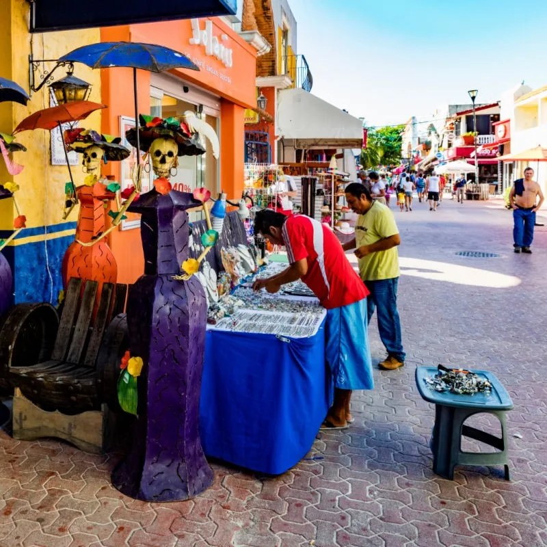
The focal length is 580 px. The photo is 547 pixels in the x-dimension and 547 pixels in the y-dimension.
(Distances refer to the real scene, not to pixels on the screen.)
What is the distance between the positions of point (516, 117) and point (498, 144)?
5.97m

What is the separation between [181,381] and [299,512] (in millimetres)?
1007

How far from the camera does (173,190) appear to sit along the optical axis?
11.2ft

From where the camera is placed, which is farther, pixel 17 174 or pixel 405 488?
pixel 17 174

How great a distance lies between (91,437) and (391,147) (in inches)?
2835

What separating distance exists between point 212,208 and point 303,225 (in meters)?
0.91

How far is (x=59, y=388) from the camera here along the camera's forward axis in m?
3.83

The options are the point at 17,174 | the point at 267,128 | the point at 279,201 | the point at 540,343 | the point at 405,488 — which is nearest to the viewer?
the point at 405,488

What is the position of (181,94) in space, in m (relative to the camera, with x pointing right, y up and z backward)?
(-1.37, 2.68, -8.60)

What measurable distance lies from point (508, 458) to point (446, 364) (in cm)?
224

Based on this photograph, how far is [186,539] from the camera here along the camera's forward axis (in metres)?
3.01

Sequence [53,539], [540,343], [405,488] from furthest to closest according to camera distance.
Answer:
1. [540,343]
2. [405,488]
3. [53,539]

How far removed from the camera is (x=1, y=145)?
162 inches

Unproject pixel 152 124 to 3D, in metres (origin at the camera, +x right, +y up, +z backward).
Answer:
(-0.71, 0.87, -3.38)

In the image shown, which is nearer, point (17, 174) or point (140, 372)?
point (140, 372)

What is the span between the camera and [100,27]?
199 inches

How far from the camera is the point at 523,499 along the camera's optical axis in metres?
3.48

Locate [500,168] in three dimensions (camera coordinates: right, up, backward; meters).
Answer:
(17.28, 8.00, -43.91)

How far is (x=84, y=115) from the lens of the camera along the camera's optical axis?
15.9 ft

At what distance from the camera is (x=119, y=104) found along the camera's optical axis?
643 cm

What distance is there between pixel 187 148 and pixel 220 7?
200cm

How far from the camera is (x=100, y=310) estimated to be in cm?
417

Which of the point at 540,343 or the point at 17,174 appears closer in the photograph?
the point at 17,174
